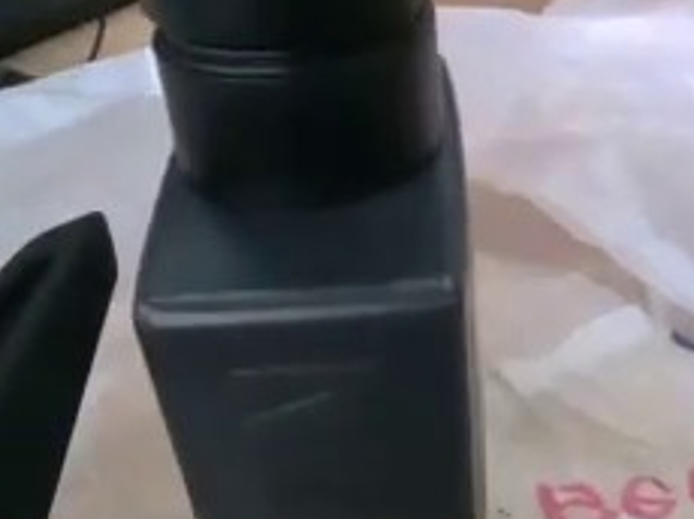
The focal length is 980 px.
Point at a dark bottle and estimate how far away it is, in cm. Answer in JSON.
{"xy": [303, 264], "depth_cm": 11.0}
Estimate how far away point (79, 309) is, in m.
0.114
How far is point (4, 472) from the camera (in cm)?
9.1
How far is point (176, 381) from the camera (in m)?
0.111
